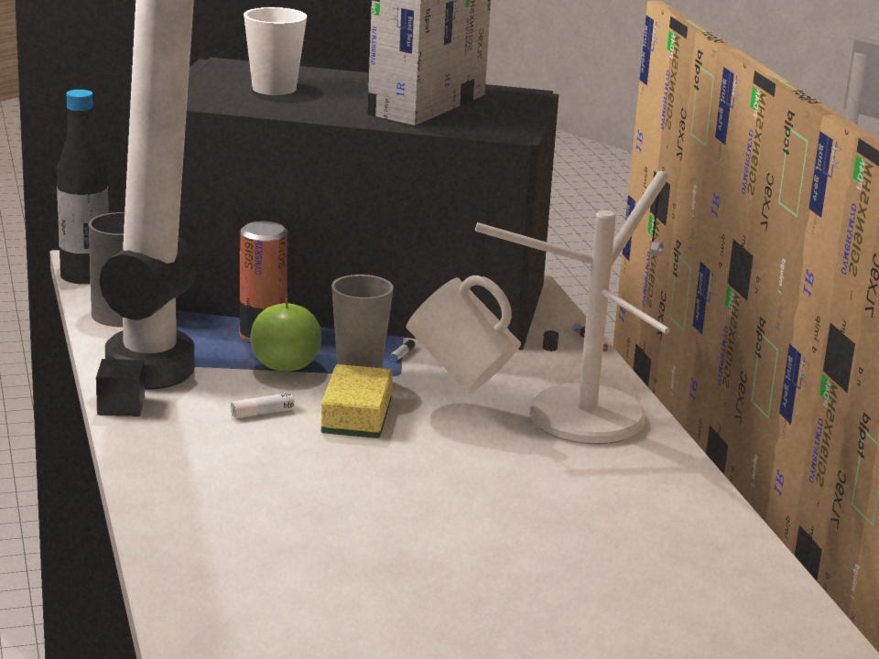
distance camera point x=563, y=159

Approximately 548 cm.

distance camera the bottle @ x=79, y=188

Approximately 211 cm.

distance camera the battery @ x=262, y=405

Approximately 186 cm.

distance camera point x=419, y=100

Approximately 199 cm.

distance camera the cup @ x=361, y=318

Approximately 190 cm.

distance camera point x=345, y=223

Approximately 202 cm.

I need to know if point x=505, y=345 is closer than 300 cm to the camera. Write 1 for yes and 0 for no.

1

